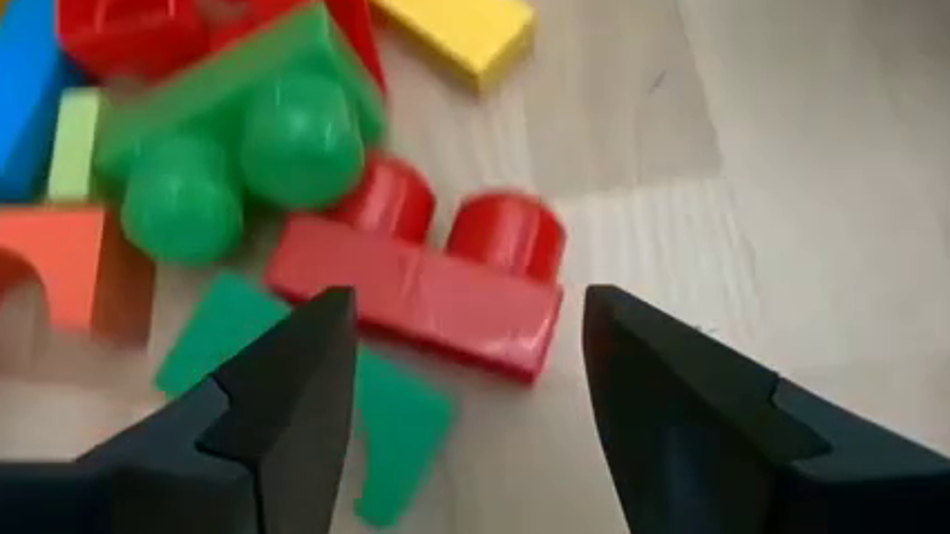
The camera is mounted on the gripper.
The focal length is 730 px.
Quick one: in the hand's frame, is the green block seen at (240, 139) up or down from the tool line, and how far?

Up by 0.8 centimetres.

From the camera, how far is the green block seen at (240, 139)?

16.6 centimetres.

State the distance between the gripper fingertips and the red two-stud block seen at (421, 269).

4.7 centimetres.

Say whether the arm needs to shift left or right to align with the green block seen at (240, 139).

Left.

